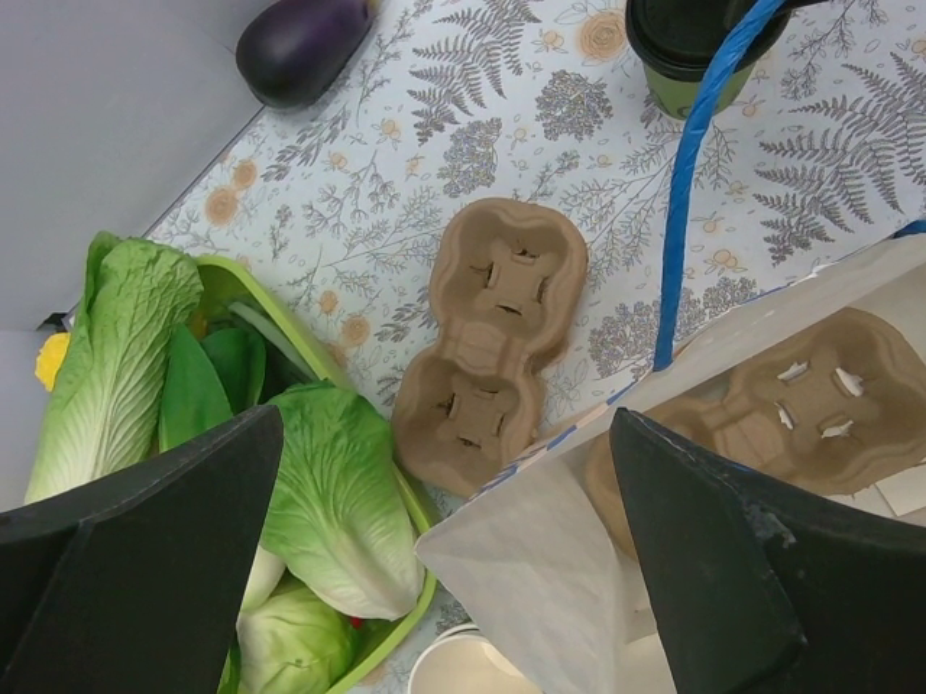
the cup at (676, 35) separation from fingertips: 29.2 centimeters.
